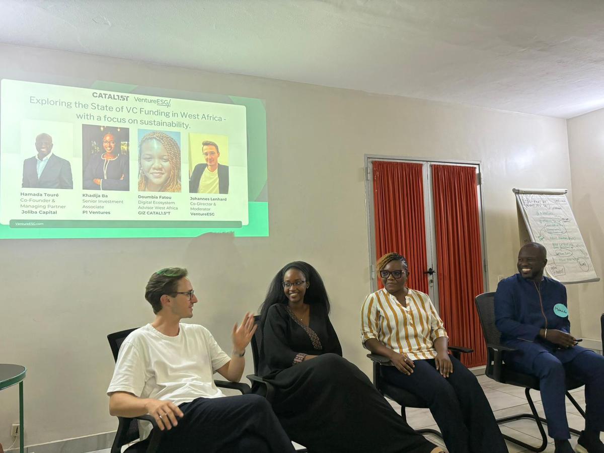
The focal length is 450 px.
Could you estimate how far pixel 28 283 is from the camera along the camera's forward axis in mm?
2939

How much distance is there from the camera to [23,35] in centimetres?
286

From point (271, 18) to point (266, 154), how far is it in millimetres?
1129

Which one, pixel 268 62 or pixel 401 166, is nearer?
pixel 268 62

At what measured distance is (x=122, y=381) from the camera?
196 centimetres

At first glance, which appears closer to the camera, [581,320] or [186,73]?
[186,73]

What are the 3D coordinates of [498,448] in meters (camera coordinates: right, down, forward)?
(1.02, 1.15, 2.32)

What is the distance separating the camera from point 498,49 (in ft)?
10.9

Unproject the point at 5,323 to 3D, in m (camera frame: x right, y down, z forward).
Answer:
(-1.90, 0.62, 2.87)

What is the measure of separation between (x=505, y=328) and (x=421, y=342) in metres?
0.62

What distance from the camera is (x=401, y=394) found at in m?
2.61

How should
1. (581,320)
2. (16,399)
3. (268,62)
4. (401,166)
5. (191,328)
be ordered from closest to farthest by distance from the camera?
(191,328)
(16,399)
(268,62)
(401,166)
(581,320)

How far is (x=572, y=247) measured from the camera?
185 inches

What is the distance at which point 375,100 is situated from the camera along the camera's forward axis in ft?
13.6

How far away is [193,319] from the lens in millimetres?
3352

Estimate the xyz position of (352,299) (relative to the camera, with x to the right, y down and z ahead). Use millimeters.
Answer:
(441, 634, 3906)

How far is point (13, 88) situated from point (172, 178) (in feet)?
3.79

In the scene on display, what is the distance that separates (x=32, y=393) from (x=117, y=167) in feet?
5.19

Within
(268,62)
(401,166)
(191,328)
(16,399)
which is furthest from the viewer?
(401,166)

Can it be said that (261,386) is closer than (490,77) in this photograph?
Yes

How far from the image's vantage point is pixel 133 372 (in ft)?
6.58

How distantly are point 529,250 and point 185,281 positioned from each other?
230 centimetres

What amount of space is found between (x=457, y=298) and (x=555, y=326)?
1.37 meters
